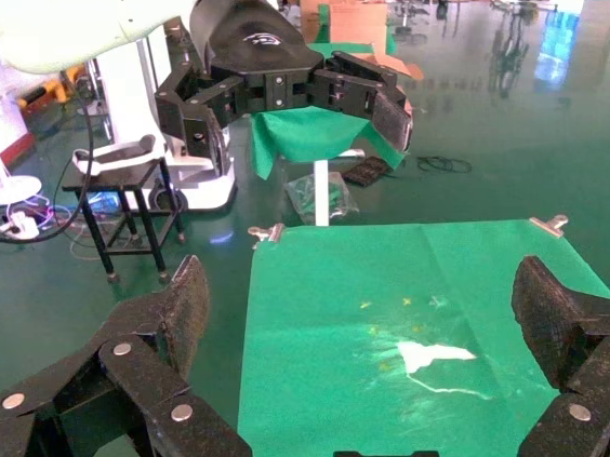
1. Assess if the spot at 503,268 is at a larger distance from the camera than the spot at 469,419. Answer yes or no.
yes
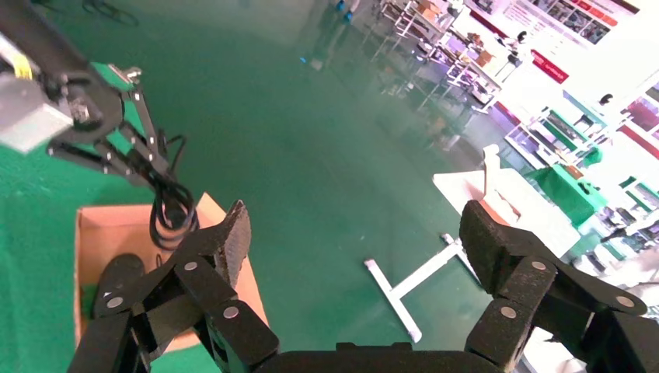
2. Assess if the spot at 117,242 is at a larger distance from the camera than the spot at 143,27. Answer yes or no.
no
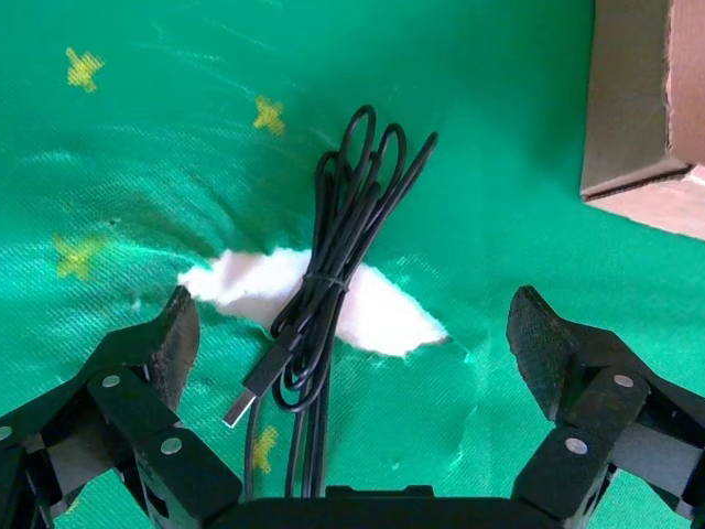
3. Assess if the spot at 337,144 is at a larger distance from the camera than the spot at 148,287. Answer yes or no.
yes
